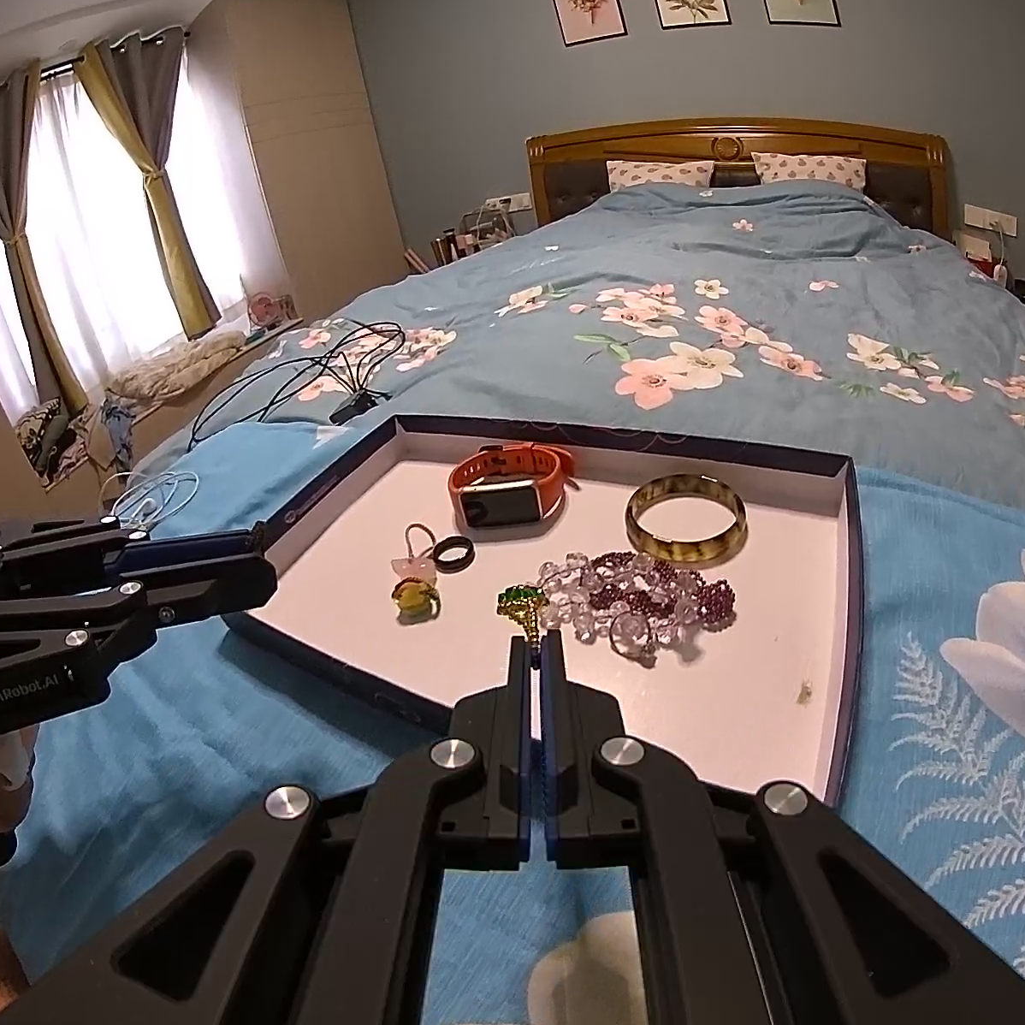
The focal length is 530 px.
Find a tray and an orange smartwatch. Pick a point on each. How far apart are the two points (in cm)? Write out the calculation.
Tray: pixel (757, 708), depth ≈ 17.4 cm
Orange smartwatch: pixel (491, 495), depth ≈ 27.5 cm
Difference in the image plane ≈ 13.4 cm
Depth difference = 27.5 - 17.4 = 10.1 cm
Distance = √(difference in the image plane² + depth difference²) = √(13.4² + 10.1²) = 16.8 cm
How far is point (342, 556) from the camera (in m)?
0.293
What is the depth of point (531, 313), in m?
0.711
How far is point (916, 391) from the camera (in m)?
0.496
